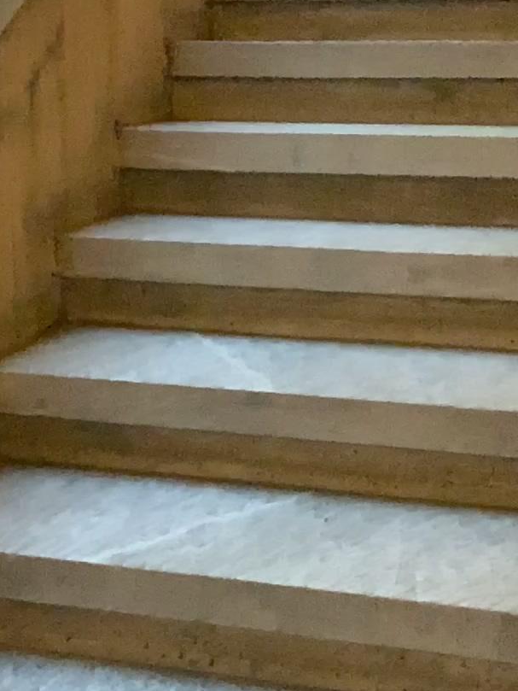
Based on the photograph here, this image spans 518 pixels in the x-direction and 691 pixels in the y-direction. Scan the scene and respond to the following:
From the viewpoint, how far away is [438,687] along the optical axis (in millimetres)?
1592

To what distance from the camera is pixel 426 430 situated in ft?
6.12

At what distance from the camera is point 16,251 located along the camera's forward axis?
2132 millimetres

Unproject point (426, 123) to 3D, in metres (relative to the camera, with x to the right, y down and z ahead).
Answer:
(0.31, -0.41, 2.61)

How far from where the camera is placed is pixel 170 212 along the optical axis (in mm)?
2471

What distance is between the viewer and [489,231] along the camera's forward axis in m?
2.28

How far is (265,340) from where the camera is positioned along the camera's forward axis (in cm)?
214

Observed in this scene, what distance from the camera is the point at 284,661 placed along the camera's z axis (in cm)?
163

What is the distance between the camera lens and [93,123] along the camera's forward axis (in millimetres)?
2464

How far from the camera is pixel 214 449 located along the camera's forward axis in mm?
1945
